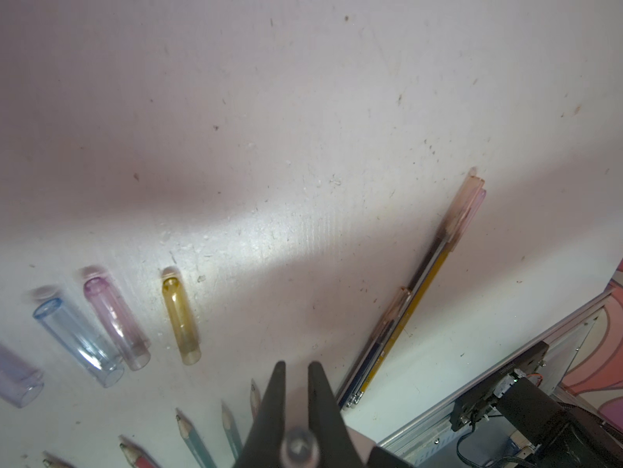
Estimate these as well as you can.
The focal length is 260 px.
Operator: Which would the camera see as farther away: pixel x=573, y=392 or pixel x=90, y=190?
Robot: pixel x=573, y=392
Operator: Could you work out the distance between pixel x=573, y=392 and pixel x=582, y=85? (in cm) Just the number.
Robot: 72.3
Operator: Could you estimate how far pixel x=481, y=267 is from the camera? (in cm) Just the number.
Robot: 25.5
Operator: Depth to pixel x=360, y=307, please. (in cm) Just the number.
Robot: 19.6
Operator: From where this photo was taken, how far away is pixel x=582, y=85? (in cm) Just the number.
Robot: 20.9
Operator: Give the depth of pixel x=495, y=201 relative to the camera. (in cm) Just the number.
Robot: 22.0
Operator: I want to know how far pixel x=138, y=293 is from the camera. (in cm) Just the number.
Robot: 11.6
